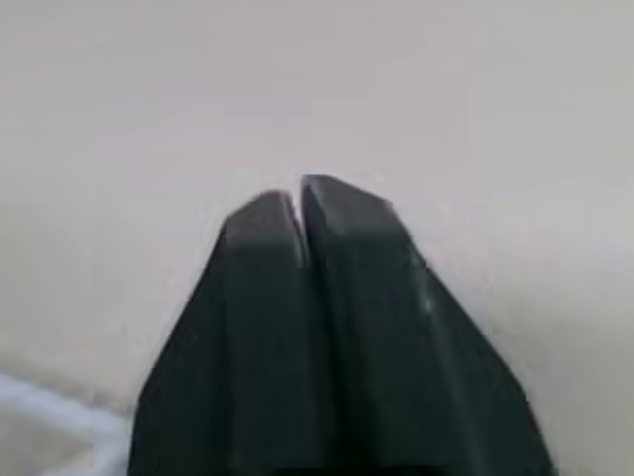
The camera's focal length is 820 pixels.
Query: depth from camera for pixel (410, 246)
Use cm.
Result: About 7.8 cm
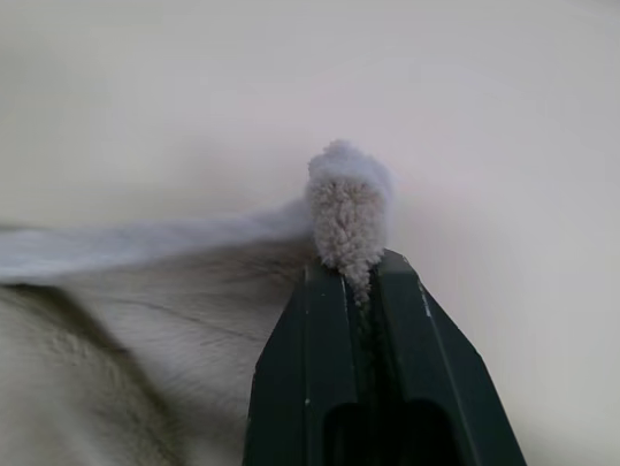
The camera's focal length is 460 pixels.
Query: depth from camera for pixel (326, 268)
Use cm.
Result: About 7.7 cm
